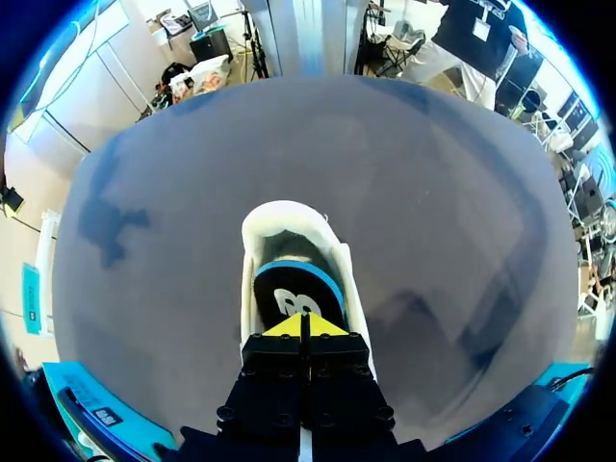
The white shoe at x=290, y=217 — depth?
3.7 inches

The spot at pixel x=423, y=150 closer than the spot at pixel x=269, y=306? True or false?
False

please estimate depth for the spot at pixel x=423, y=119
10.3 inches

